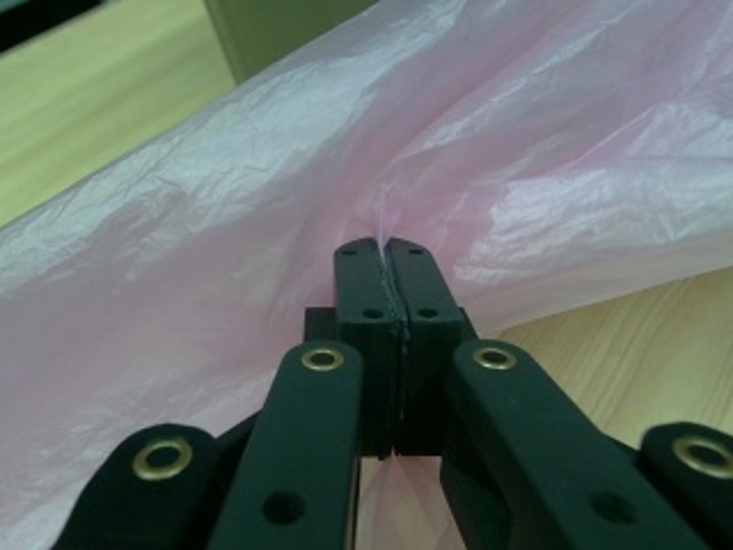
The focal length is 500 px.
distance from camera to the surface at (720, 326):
17.7 cm
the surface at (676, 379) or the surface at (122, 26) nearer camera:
the surface at (676, 379)
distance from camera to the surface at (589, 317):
18.2 cm
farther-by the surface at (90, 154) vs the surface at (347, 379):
20.1 cm
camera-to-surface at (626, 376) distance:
16.7 cm
